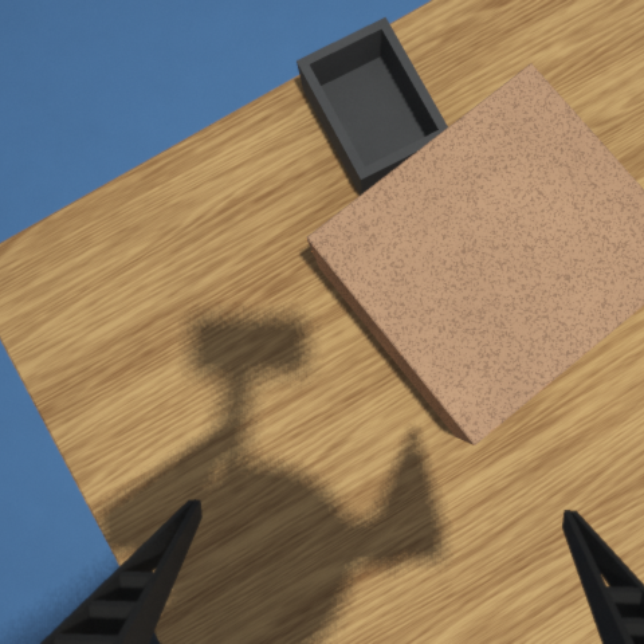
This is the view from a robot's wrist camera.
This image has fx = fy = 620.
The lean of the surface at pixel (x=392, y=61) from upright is 2°.
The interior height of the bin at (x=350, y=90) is 1 in.
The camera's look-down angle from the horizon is 81°.
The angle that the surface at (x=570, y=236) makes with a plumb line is 90°.
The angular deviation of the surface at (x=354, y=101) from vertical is 90°.
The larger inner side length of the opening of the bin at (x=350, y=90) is 3 in.
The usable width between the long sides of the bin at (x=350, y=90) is 2 in.
